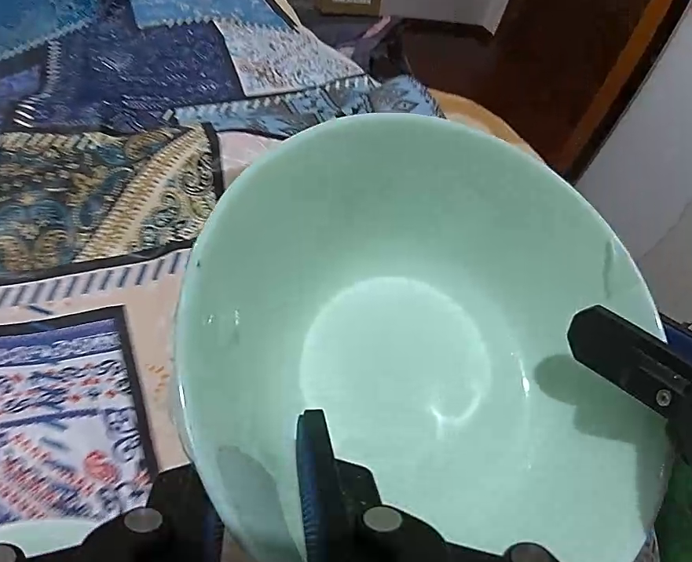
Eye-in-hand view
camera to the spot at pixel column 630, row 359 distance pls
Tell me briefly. Estimated at 12.4 cm.
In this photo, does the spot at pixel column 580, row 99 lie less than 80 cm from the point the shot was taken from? No.
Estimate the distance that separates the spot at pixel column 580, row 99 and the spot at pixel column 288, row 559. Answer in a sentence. That's roughly 209.4 cm.
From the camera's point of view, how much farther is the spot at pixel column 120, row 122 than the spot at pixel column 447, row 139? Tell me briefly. 20.1 cm, approximately.
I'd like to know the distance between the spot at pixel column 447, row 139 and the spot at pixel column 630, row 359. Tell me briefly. Roughly 9.0 cm in a straight line.
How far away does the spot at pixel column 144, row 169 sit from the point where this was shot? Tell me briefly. Roughly 26.9 cm.
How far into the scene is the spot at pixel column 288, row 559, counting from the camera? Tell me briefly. 8.5 cm.
